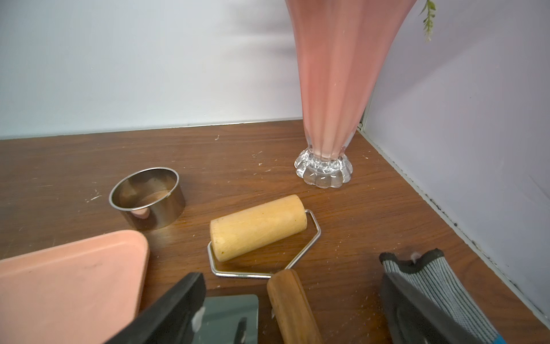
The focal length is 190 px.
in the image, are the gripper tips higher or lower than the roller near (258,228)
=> The gripper tips are lower in the image.
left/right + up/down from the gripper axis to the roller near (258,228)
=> Shift 0.025 metres to the left and 0.040 metres down.
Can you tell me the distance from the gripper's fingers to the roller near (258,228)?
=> Around 0.097 metres to the roller near (258,228).
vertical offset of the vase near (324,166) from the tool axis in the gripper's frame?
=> The TCP, moving up or down in the gripper's own frame to center on the vase near (324,166), needs to go 0.032 metres down.
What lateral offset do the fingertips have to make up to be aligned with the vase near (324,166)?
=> Around 0.061 metres to the right.
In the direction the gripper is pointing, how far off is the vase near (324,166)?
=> About 0.205 metres along the axis.
